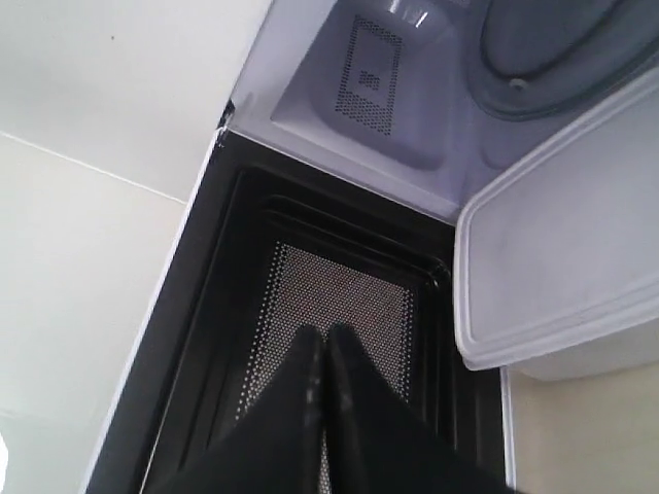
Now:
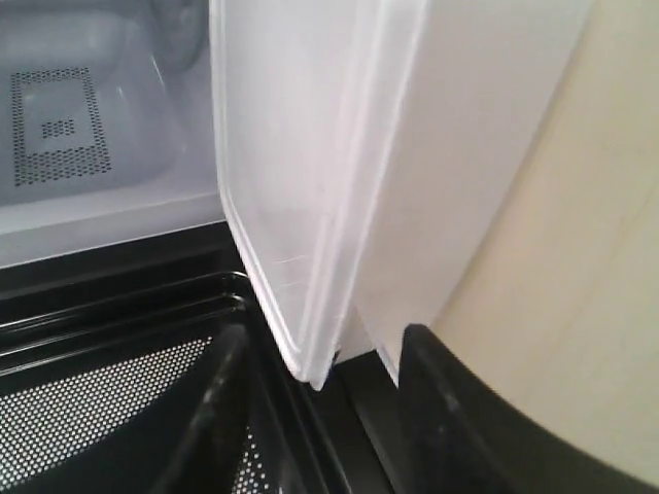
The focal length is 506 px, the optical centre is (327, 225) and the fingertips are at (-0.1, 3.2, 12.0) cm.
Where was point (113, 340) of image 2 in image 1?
[366, 257]
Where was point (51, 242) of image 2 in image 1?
[347, 170]
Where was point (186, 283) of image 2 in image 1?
[415, 252]
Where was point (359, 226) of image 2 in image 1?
[593, 332]
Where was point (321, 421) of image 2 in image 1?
[455, 382]
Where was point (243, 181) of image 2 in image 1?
[493, 226]
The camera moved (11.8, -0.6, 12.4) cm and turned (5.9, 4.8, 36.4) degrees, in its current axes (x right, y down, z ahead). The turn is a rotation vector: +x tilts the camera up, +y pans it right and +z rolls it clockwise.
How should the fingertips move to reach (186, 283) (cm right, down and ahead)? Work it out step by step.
Same point in image 1: (415, 252)
Lens distortion: small
Corrected for the turn = (415, 252) rotated by (-5.9, -4.8, -36.4) degrees = (390, 256)
Parallax in x = 390 - 186 = 204 px
Pixels from centre = 390 - 327 = 63 px
Depth = (focal length · move right - pixels from centre · move ahead) / parallax = (506 · 11.8 - 63 · 12.4) / 204 = (5970.8 - 781.2) / 204 = 5189.6 / 204 = 25.4 cm
Right of the camera = (x - centre x) · depth / focal length = (186 - 327) · 25.4 / 506 = -7.1 cm
Down from the camera = (y - centre y) · depth / focal length = (283 - 225) · 25.4 / 506 = 2.9 cm
Offset = (right, down, depth) - fingertips = (-7.1, 2.9, 25.4) - (-0.1, 3.2, 12.0) = (-7.0, -0.3, 13.4) cm
Between the fingers? no
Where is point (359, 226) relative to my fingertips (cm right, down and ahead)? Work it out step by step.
Same point in image 1: (593, 332)
Lens distortion: small
Corrected for the turn = (593, 332) rotated by (-5.9, -4.8, -36.4) degrees = (572, 216)
Parallax in x = 572 - 359 = 213 px
Pixels from centre = 572 - 327 = 245 px
Depth = (focal length · move right - pixels from centre · move ahead) / parallax = (506 · 11.8 - 245 · 12.4) / 213 = (5970.8 - 3038) / 213 = 2932.8 / 213 = 13.8 cm
Right of the camera = (x - centre x) · depth / focal length = (359 - 327) · 13.8 / 506 = 0.9 cm
Down from the camera = (y - centre y) · depth / focal length = (226 - 225) · 13.8 / 506 = 0.0 cm
Offset = (right, down, depth) - fingertips = (0.9, 0.0, 13.8) - (-0.1, 3.2, 12.0) = (1.0, -3.2, 1.8) cm
Between the fingers? no
